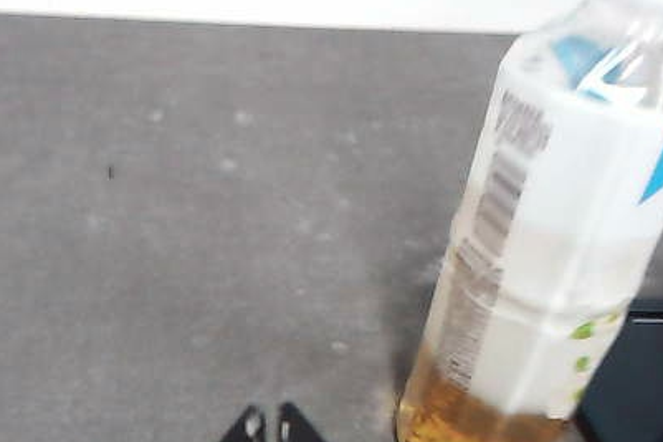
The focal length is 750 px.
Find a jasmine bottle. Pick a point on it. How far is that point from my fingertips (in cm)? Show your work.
Where the fingertips would meet: at (278, 427), depth ≈ 12.3 cm
Jasmine bottle: at (549, 230), depth ≈ 22.1 cm
Forward = object depth − fingertip depth = 22.1 − 12.3 = 9.8 cm
Right of the fingertips ≈ 8.1 cm
Down from the fingertips ≈ -3.4 cm
Total distance = √(forward² + right² + down²) = √(9.8² + 8.1² + (-3.4)²) = 13.2 cm
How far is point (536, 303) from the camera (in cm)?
23.6
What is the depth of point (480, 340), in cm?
25.4
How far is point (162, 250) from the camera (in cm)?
41.8
